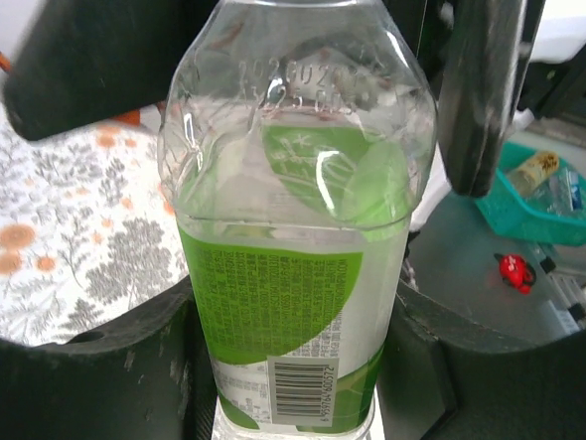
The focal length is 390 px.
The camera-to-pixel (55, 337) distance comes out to 420mm.
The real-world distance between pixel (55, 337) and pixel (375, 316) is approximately 444mm.
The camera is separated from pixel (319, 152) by 70mm.
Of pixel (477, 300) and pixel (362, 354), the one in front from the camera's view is pixel (362, 354).
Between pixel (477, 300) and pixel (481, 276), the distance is 63mm.
